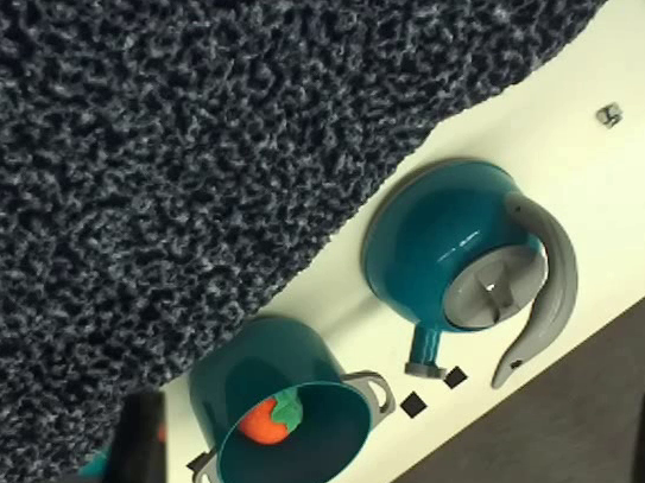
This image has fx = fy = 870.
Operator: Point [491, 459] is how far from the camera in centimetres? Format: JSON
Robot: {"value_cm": 124.5}
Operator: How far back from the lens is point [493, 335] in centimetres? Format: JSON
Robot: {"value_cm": 74.3}
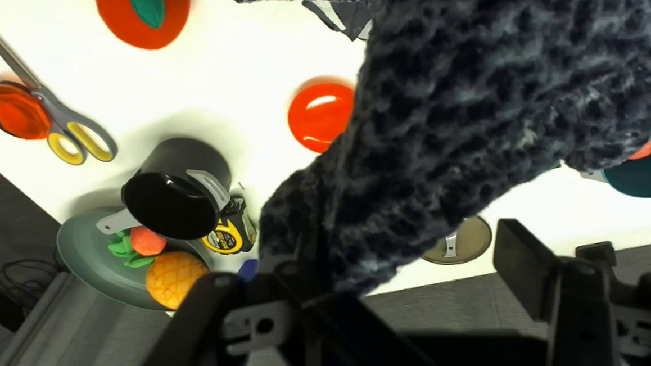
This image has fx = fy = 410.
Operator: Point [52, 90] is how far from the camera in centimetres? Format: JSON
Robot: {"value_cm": 50.1}
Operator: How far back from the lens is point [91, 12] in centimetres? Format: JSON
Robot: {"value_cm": 43.0}
